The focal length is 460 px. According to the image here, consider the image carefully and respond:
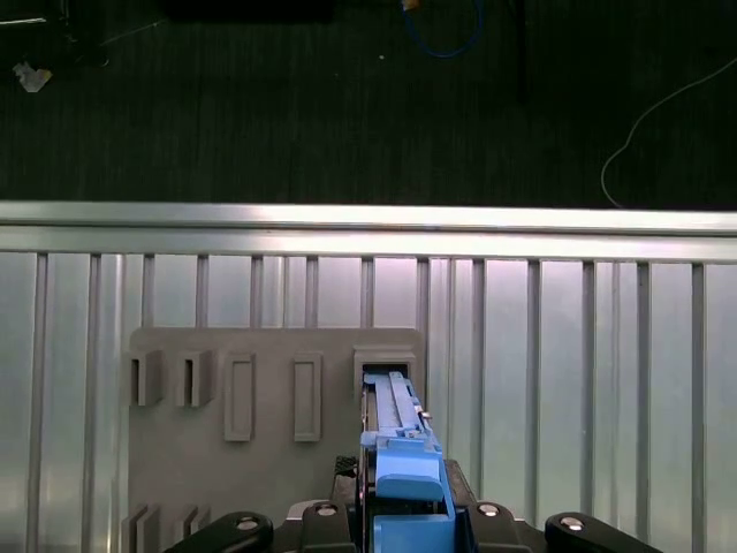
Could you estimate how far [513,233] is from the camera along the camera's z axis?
329 mm

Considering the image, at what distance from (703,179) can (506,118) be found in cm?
53.6

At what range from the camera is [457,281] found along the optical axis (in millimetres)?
327

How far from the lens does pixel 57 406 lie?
1.067 feet

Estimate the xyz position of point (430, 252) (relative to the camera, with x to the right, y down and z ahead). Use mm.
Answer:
(44, -21, 328)

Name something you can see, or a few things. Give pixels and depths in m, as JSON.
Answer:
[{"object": "disk", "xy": [399, 445], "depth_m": 0.135}, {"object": "dark floor", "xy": [346, 103], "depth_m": 1.160}]

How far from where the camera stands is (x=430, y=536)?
0.357 feet

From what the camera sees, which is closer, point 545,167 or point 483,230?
point 483,230

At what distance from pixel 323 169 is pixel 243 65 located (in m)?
0.342

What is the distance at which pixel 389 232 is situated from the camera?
329 millimetres

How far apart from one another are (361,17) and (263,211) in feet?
3.443

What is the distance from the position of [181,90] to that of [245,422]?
1.110m

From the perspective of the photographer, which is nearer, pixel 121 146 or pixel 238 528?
pixel 238 528

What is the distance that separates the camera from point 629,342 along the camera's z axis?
1.070 ft

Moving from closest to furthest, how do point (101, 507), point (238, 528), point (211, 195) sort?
point (238, 528), point (101, 507), point (211, 195)

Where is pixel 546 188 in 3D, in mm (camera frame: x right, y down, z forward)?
(453, -240, 1159)

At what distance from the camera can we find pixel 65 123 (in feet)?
3.810

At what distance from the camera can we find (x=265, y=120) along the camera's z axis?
1.160 meters
